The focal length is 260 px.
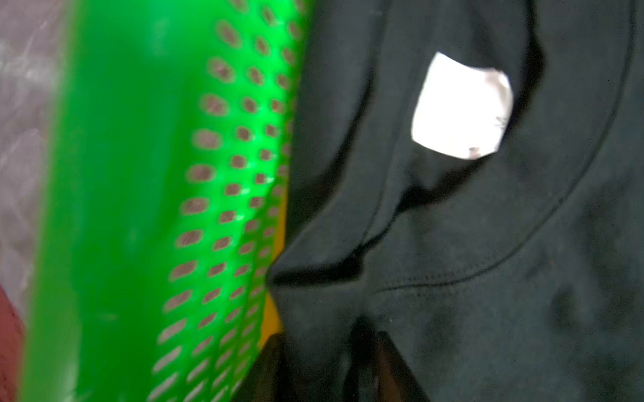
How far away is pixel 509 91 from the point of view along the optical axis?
0.298 feet

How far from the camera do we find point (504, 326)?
100 millimetres

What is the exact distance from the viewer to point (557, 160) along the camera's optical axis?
0.096 metres

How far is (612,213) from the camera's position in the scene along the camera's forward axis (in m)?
0.097

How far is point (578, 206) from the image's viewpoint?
9.8 centimetres

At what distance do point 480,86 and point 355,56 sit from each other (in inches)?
1.85

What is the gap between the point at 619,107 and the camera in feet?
0.302

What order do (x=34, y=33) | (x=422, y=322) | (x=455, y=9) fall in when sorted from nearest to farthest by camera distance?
(x=455, y=9) < (x=422, y=322) < (x=34, y=33)

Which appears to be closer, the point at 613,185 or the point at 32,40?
the point at 613,185

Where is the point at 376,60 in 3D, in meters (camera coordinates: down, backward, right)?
(-0.041, -0.081, 0.017)

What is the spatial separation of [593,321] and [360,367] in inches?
3.83

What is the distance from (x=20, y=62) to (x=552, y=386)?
0.327 meters

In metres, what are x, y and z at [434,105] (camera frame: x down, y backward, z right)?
(-0.032, -0.091, 0.040)

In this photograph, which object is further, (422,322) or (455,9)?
(422,322)

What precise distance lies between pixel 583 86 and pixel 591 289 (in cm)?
7.5

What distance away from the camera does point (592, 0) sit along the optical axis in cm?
8.8

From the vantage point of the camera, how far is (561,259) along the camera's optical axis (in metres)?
0.101

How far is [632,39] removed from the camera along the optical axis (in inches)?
3.47

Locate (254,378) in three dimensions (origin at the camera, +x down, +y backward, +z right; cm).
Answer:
(4.6, -7.3, -1.9)

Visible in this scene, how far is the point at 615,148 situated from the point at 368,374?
0.121 meters

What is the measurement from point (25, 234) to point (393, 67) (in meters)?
0.244

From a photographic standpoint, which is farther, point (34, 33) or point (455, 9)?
point (34, 33)

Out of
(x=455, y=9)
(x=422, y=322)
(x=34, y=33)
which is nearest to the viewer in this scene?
(x=455, y=9)
